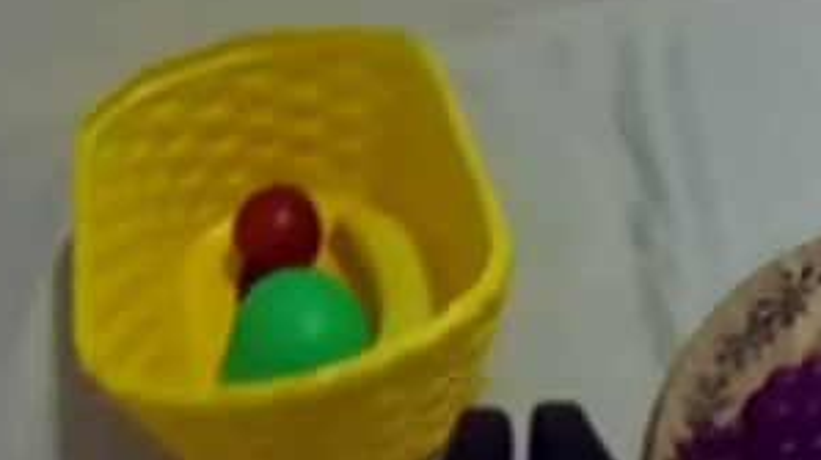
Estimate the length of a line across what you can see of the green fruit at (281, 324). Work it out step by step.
True size ≈ 6.5 cm
Opposite edges: (229, 342), (355, 300)
Size in the image = √((355 − 229)² + (342 − 300)²) = 133 px
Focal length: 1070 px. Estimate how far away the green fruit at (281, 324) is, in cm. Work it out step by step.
Distance from the camera = focal length × true size ÷ size in the image = 1070 × 6.5 ÷ 133 = 52.3 cm
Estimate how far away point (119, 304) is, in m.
0.49
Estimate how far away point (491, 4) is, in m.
0.76
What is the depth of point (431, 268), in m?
0.57
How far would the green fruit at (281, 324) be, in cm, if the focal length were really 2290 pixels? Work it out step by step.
Distance from the camera = focal length × true size ÷ size in the image = 2290 × 6.5 ÷ 133 = 111.9 cm
